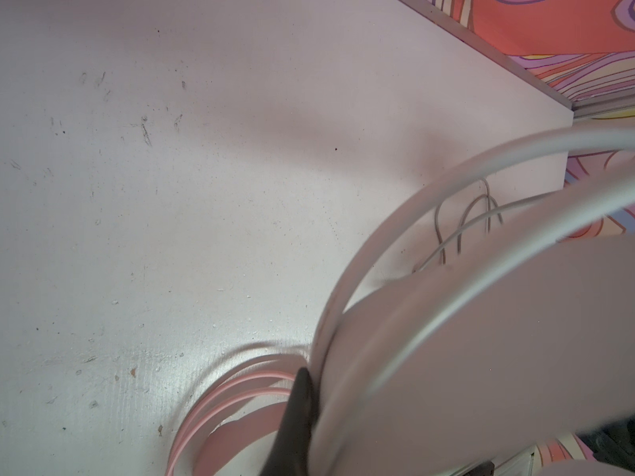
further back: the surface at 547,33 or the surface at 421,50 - The surface at 547,33.
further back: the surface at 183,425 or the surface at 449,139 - The surface at 449,139.
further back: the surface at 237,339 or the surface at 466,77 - The surface at 466,77.
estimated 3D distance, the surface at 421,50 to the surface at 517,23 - 19.0 cm.
